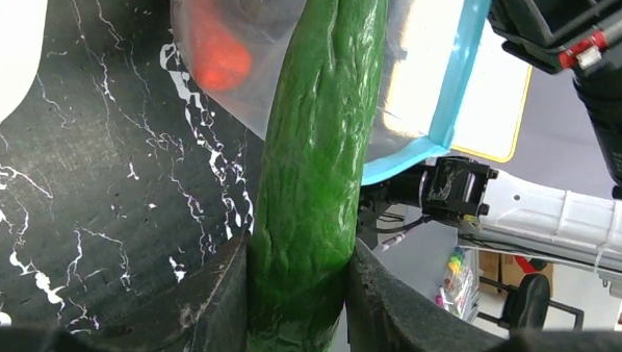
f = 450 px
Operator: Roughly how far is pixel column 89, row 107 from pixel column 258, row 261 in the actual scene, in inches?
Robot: 10.2 in
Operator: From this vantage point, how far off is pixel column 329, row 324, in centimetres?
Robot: 12.3 cm
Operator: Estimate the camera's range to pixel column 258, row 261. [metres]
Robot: 0.122 m
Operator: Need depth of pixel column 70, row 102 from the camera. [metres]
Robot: 0.311 m
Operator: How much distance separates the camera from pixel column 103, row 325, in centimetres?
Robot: 6.6 cm
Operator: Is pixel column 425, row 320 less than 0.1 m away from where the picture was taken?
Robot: yep
